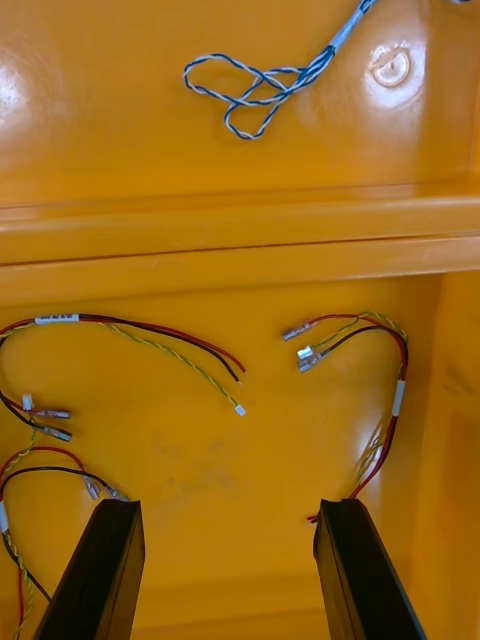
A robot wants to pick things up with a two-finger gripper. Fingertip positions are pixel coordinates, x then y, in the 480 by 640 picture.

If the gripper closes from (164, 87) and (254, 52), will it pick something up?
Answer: No

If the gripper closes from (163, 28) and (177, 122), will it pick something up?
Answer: No

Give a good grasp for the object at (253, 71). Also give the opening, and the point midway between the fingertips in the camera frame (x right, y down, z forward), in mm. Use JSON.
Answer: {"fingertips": [[212, 21], [219, 104]], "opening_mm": 35, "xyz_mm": [-7, -120, 183]}

